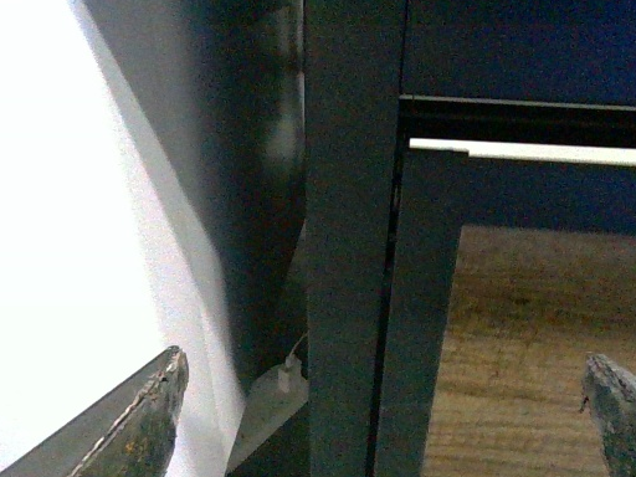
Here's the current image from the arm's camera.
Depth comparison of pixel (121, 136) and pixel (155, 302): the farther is pixel (155, 302).
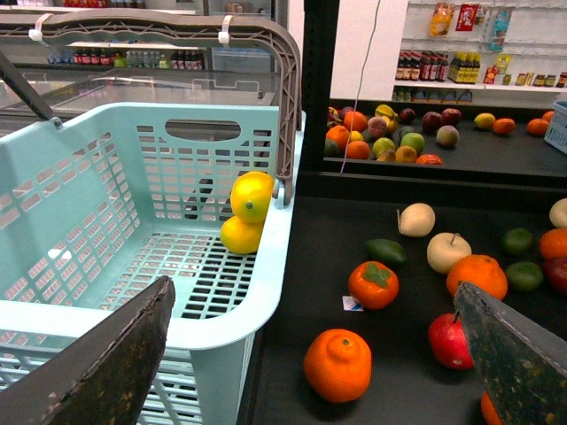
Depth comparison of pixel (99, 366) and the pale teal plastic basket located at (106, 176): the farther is the pale teal plastic basket located at (106, 176).
